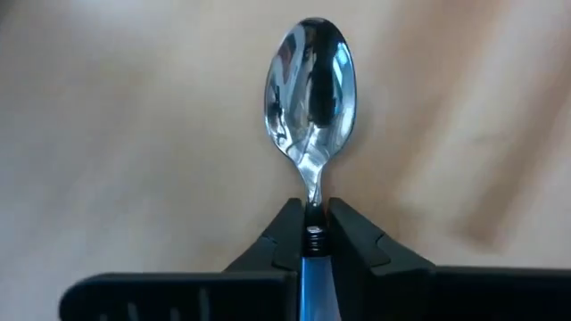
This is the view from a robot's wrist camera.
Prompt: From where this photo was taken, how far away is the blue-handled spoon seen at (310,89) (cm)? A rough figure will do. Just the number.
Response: 10

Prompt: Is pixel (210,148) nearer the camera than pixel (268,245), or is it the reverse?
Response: pixel (268,245)

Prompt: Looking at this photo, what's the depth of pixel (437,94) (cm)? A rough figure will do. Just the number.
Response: 11

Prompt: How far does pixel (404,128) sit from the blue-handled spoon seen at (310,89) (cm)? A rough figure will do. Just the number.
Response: 4

